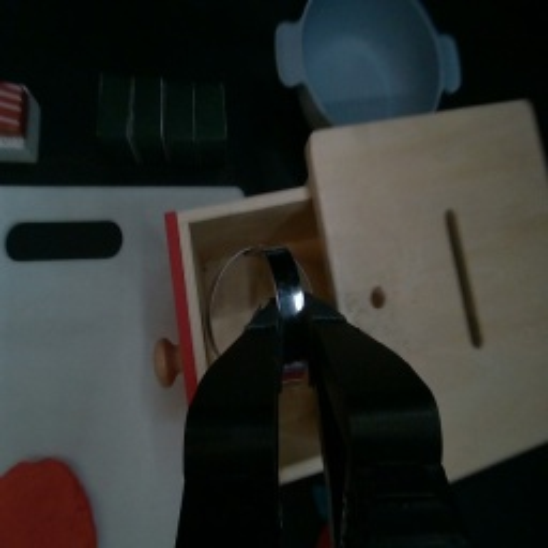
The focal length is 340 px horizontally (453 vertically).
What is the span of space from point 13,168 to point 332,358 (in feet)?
0.895

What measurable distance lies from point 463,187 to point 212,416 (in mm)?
182

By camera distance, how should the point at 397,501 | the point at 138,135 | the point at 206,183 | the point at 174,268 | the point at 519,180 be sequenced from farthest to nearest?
the point at 206,183 → the point at 138,135 → the point at 519,180 → the point at 174,268 → the point at 397,501

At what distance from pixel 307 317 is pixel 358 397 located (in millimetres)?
44

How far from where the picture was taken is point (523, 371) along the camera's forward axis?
0.185m

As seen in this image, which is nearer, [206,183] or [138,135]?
[138,135]

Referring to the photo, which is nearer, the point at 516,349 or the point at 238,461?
the point at 238,461

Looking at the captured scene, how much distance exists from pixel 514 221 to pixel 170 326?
0.233 m

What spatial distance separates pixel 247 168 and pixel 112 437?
0.185m

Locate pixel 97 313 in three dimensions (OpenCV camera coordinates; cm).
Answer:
(-12.9, 2.2, 24.3)

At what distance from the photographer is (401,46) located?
0.970ft

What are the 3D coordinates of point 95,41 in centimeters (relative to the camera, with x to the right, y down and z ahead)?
(-14.8, -14.4, 27.5)

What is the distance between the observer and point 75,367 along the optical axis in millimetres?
236

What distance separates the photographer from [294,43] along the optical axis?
252mm

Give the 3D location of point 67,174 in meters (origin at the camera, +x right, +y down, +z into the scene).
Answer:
(-0.158, -0.057, 0.253)

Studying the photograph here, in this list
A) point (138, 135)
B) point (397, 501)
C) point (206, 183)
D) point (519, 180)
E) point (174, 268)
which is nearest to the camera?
point (397, 501)

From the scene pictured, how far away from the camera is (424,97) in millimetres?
282

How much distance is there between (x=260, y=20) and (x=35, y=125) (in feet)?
0.653

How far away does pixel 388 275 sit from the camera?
17.6cm

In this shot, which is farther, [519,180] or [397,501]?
[519,180]

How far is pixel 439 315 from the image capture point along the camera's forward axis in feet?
0.585

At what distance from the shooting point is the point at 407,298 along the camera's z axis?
176 millimetres

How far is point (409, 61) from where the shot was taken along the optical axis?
0.294 m
